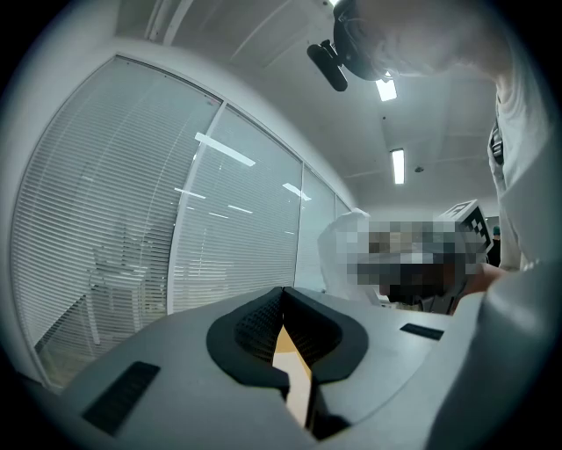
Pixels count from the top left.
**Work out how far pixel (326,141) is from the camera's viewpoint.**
about 2.35m

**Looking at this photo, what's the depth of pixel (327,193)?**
about 2.19m

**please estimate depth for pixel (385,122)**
about 1.70m

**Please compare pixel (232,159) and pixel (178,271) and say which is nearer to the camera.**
pixel (178,271)

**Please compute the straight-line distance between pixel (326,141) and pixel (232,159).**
about 2.20m

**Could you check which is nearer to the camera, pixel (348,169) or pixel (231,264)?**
pixel (231,264)

